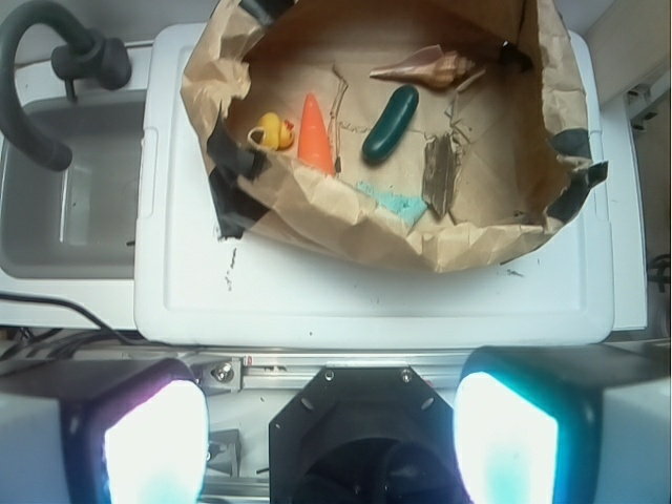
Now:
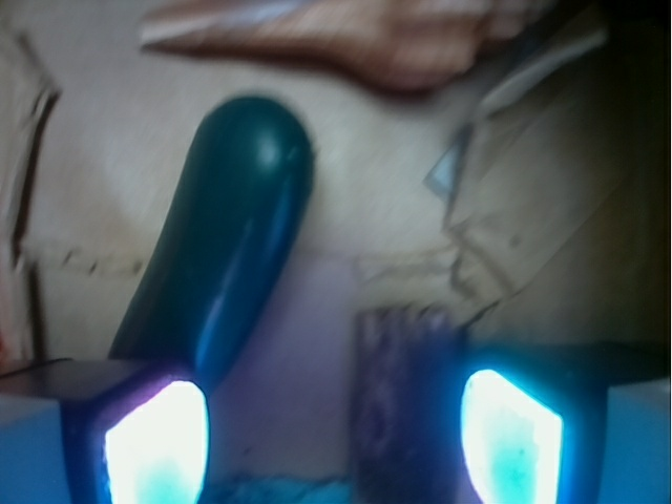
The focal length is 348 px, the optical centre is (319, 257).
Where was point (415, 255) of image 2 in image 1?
[440, 131]
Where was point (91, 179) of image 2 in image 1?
[357, 106]
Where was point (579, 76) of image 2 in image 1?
[491, 84]
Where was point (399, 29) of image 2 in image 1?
[436, 73]
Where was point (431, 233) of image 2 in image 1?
[445, 125]
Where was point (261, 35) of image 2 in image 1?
[403, 74]
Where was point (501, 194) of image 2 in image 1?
[466, 116]
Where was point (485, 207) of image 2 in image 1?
[461, 119]
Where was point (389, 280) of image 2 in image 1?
[433, 137]
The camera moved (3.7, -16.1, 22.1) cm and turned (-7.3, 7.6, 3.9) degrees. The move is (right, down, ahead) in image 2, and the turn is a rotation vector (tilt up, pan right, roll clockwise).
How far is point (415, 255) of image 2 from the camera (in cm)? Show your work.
Match in image 1: (440, 131)
Lens distortion: small
Without the rotation = (440, 131) rotated by (7.3, -7.6, -3.9) degrees = (385, 77)
Disparity in y = 77 - 255 = -178 px
Pixels from centre = 77 - 257 = -180 px
Depth = (focal length * move down - pixels from centre * move ahead) / disparity = (348 * (-16.1) - (-180) * 22.1) / (-178) = (-5602.8 - (-3978)) / (-178) = -1624.8 / (-178) = 9.1 cm
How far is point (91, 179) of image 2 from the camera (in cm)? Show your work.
Match in image 1: (357, 106)
Lens distortion: too large to triangulate
Estimated depth ~ 7.8 cm
